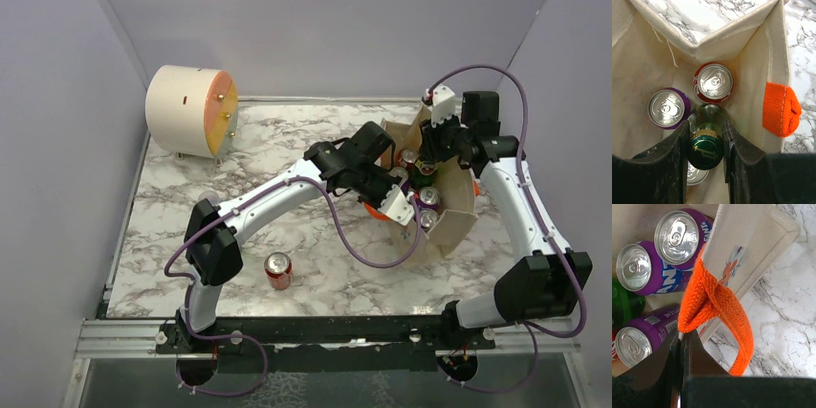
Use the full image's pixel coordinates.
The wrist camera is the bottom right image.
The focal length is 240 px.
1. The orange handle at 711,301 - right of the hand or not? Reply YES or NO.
YES.
